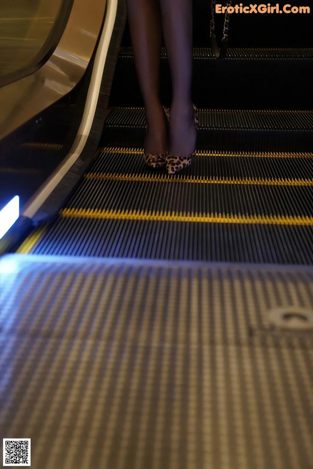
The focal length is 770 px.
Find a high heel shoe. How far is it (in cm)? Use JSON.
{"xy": [184, 159], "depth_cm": 207.5}
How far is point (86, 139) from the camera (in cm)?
222.7
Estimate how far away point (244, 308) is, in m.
1.39
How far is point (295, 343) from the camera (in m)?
1.32
